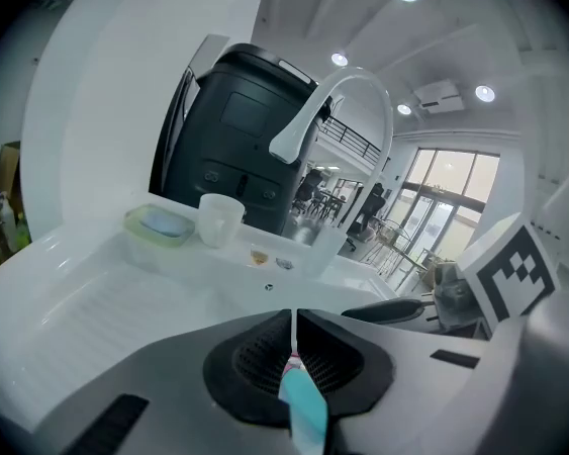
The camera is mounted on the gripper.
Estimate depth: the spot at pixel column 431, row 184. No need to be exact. 393 cm.
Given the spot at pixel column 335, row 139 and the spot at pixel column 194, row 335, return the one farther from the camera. The spot at pixel column 335, row 139.
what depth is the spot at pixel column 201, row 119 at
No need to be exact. 43 cm.
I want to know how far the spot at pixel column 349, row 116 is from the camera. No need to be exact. 477 cm.
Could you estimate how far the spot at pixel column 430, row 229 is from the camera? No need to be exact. 373 cm.
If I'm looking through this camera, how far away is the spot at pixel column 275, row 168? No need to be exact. 59 cm.
